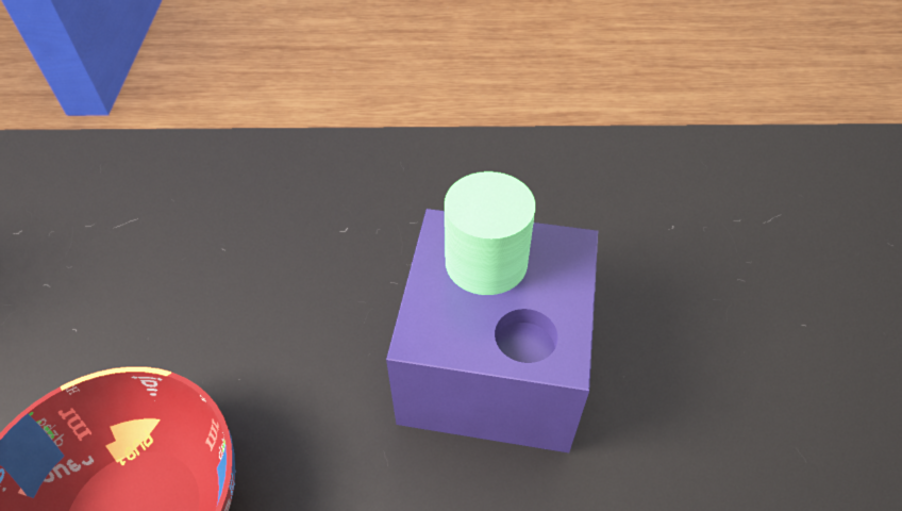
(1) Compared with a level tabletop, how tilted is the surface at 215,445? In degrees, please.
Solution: 57°.
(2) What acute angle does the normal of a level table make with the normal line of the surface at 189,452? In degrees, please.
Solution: 41°.
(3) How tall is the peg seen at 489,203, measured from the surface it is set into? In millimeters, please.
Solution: 40 millimeters.
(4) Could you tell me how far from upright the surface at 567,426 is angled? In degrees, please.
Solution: 0°.
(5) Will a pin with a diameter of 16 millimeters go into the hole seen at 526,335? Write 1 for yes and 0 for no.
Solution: 1
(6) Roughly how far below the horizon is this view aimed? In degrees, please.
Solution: 51°.
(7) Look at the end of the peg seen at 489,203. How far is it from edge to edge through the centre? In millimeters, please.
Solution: 39 millimeters.
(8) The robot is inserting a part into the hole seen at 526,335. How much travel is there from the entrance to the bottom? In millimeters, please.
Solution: 11 millimeters.
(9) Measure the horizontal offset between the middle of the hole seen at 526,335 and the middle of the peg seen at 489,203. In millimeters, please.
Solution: 44 millimeters.
